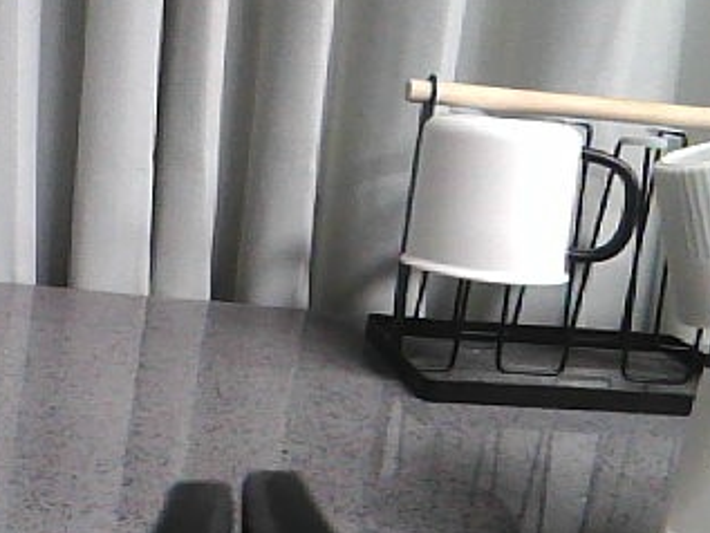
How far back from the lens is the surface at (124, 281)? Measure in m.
0.786 m.

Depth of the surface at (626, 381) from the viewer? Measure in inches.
28.3 in.

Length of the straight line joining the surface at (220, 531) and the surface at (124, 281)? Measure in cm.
70.3 cm.

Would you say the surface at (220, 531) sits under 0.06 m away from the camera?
Nope.

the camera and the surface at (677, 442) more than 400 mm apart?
Yep.

